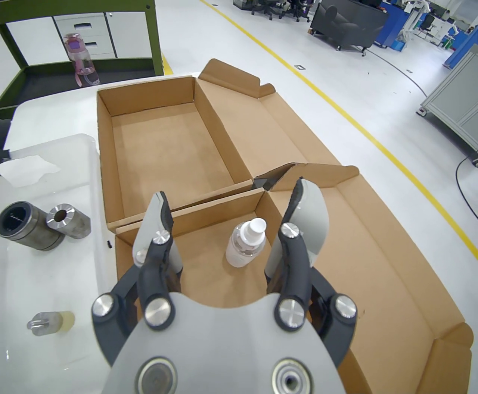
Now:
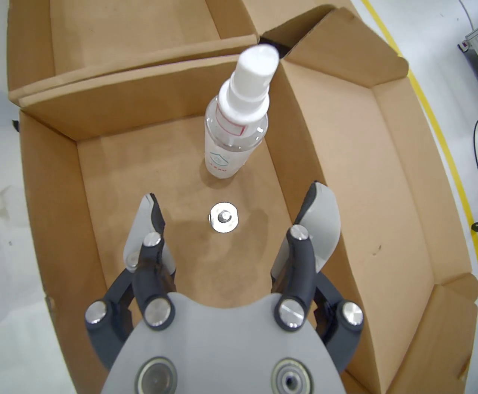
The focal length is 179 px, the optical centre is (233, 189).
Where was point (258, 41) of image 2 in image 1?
[253, 182]
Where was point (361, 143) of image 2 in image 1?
[332, 231]
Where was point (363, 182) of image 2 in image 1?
[339, 261]
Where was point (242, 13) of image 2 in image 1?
[243, 165]
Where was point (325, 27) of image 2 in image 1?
[290, 173]
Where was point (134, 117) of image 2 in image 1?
[178, 230]
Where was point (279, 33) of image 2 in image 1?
[265, 175]
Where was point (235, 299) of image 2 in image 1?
hidden
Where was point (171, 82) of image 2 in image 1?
[205, 211]
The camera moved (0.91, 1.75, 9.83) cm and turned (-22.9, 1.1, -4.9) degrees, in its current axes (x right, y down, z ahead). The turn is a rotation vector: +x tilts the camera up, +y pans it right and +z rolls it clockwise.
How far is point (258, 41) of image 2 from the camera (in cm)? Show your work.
In image 1: (253, 182)
Lens distortion: too large to triangulate
Estimated depth ≈ 15.8 cm
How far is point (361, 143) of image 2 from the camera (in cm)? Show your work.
In image 1: (332, 231)
Lens distortion: too large to triangulate
Estimated depth ≈ 19.5 cm
